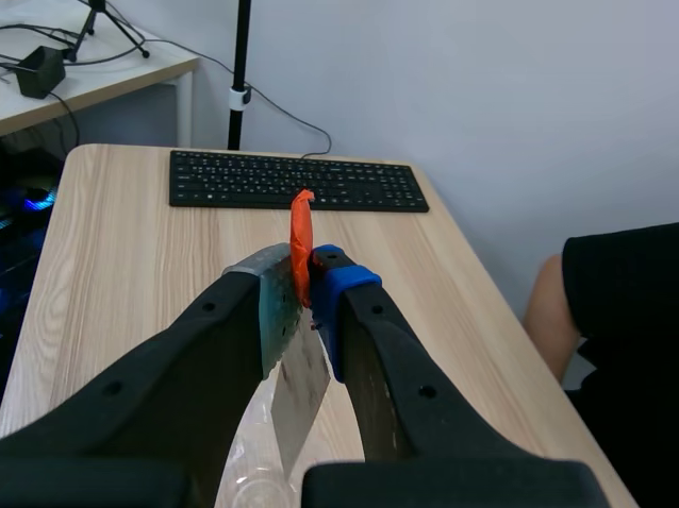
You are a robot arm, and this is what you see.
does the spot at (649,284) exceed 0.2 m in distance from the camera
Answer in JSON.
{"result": true}

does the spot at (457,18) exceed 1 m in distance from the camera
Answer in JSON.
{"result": false}

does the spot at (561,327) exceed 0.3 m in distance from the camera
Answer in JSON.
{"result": true}

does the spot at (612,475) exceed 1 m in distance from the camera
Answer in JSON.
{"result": false}

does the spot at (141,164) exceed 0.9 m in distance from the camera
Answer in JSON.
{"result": false}

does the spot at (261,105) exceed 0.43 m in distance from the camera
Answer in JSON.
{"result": true}

